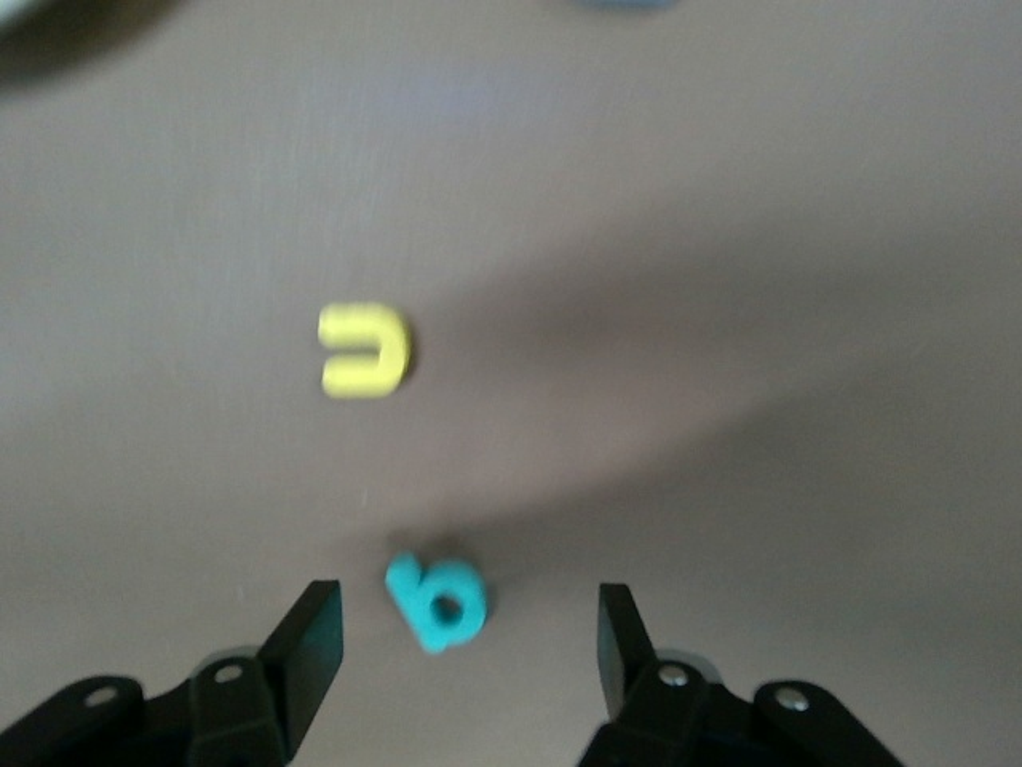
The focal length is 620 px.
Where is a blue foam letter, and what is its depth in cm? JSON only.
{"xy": [441, 600], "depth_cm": 19.5}
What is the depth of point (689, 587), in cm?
19.6
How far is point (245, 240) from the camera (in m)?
0.18
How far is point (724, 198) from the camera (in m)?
0.17
